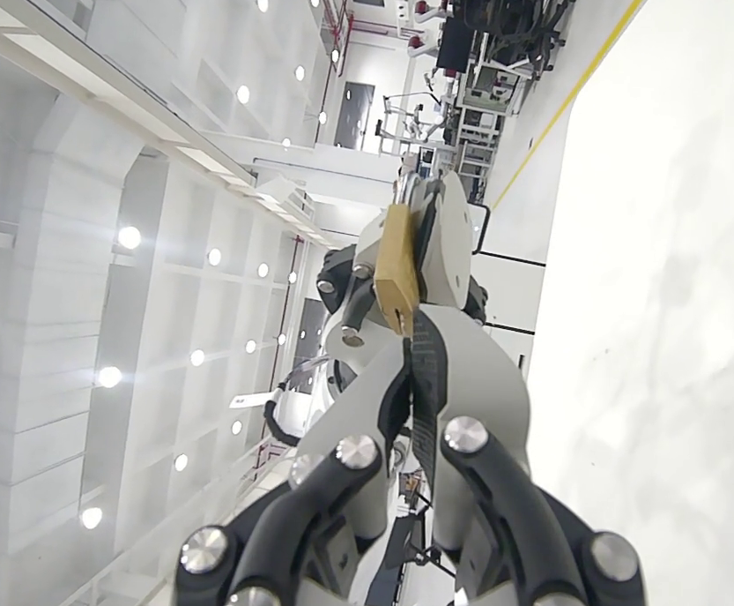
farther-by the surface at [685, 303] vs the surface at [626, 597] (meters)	0.198
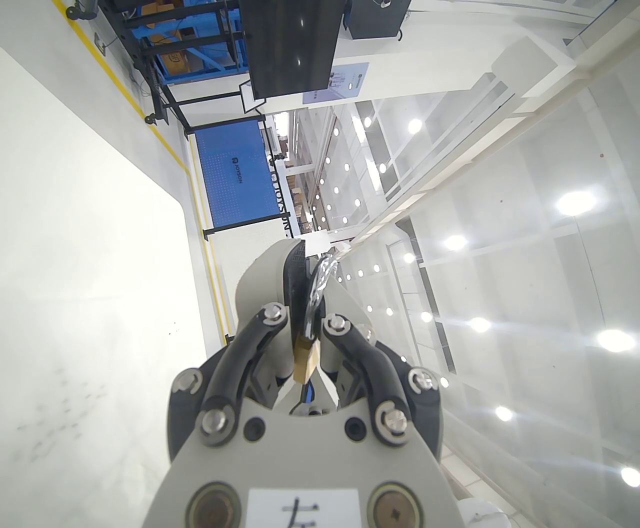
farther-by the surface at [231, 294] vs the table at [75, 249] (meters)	2.853
